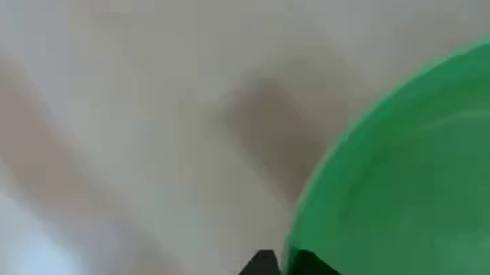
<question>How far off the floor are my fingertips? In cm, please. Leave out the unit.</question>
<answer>4.4</answer>
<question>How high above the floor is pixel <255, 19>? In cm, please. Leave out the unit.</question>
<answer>0.0</answer>
